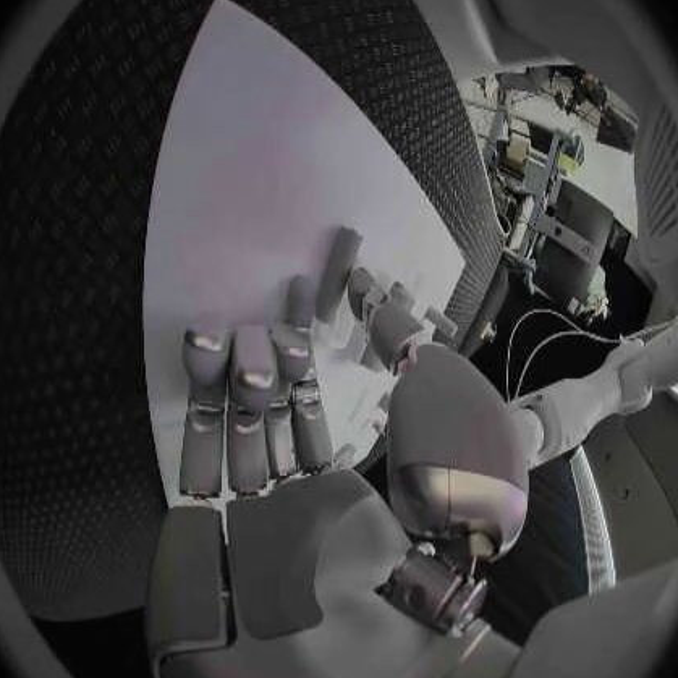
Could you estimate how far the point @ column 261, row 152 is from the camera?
3.0 inches
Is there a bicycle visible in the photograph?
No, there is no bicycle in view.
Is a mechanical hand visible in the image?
Yes, it is.
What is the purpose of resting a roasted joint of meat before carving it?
Resting allows the juices to redistribute so that the meat remains moist when carved.
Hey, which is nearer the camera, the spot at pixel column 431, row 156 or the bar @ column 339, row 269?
The bar @ column 339, row 269
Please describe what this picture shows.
A grey robotic hand with jointed fingers is positioned over a pale surface bearing small grey objects, with a dark textured material around it and a cluttered area in the background.
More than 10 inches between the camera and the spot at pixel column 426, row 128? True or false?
False
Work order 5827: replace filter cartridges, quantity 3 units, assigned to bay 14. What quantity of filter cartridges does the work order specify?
The work order specifies 3 units.
